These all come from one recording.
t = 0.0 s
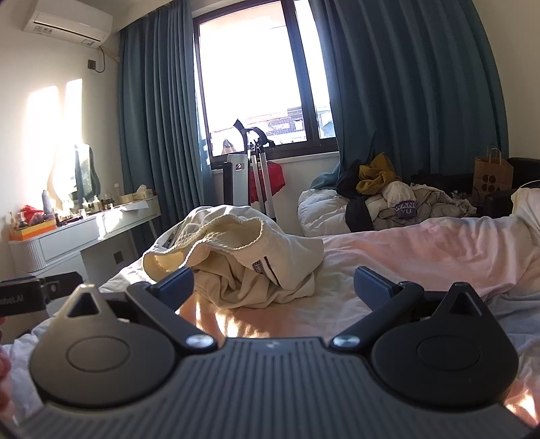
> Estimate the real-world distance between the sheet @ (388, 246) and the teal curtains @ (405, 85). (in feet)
about 5.0 feet
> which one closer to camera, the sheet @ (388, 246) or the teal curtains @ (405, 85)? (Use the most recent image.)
the sheet
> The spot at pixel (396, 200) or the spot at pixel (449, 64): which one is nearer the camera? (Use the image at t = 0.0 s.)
the spot at pixel (396, 200)
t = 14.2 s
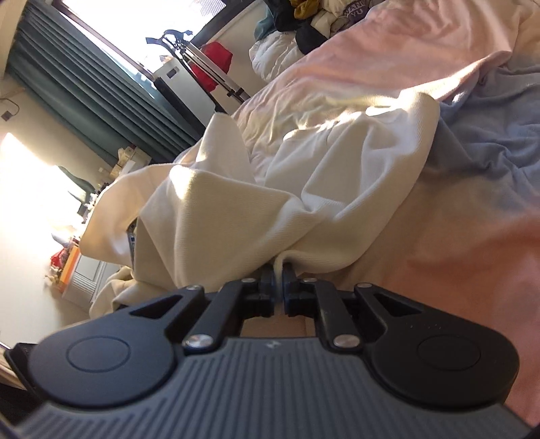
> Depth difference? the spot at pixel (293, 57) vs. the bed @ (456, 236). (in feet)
about 2.3 feet
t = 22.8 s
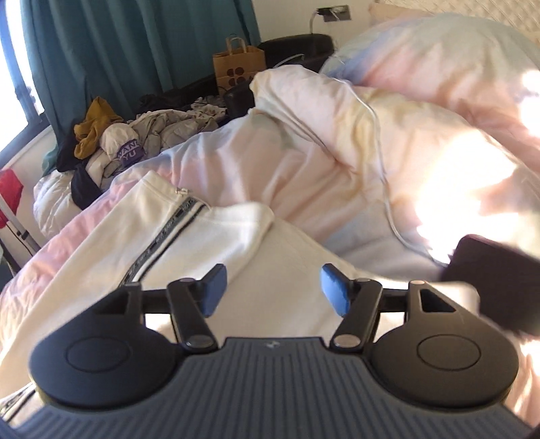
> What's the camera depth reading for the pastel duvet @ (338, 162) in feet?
about 1.2 feet
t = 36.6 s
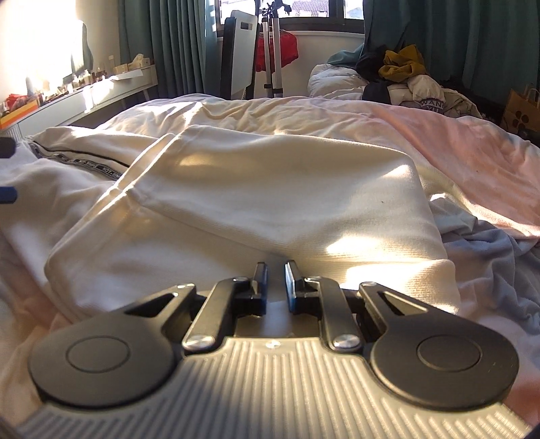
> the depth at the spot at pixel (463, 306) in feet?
about 0.4 feet
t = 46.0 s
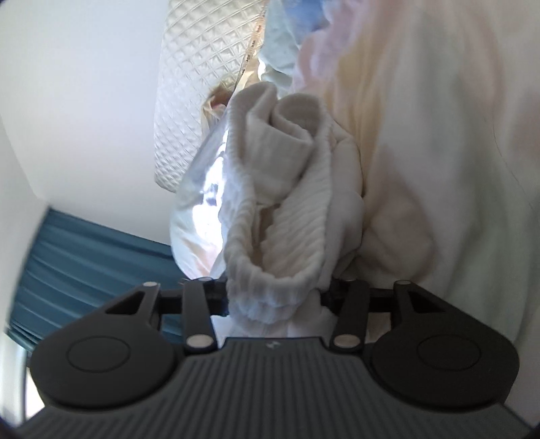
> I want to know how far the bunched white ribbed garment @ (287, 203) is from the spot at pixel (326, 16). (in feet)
about 1.3 feet
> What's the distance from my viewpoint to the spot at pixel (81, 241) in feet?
about 6.5 feet
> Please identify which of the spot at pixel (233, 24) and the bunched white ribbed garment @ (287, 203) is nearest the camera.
the bunched white ribbed garment @ (287, 203)
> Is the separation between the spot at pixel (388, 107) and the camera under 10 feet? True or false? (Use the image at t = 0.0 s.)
true
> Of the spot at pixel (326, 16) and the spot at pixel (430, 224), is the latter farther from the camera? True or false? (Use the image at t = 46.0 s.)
false
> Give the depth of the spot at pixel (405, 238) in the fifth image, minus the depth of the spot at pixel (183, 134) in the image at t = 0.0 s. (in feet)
-5.7 feet
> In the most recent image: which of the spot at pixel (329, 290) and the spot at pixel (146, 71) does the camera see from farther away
the spot at pixel (146, 71)
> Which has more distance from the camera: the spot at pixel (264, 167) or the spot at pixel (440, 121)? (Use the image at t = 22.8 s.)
the spot at pixel (264, 167)
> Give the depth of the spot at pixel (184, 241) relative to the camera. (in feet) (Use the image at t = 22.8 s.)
about 0.9 feet
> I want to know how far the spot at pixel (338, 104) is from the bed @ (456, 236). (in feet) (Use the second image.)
about 0.8 feet
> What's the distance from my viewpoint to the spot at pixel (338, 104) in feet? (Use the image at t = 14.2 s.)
about 1.1 feet
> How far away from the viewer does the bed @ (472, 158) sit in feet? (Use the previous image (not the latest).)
about 1.0 feet
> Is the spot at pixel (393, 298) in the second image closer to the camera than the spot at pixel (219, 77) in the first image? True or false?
true
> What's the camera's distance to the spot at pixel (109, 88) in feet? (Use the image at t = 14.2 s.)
about 4.9 feet
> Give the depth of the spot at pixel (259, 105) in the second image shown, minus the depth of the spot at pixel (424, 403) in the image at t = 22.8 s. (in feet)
1.5 feet
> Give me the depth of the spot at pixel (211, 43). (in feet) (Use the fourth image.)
about 4.8 feet
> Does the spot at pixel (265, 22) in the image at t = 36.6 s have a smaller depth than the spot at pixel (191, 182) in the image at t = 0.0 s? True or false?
true
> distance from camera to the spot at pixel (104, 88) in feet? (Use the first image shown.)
about 6.0 feet
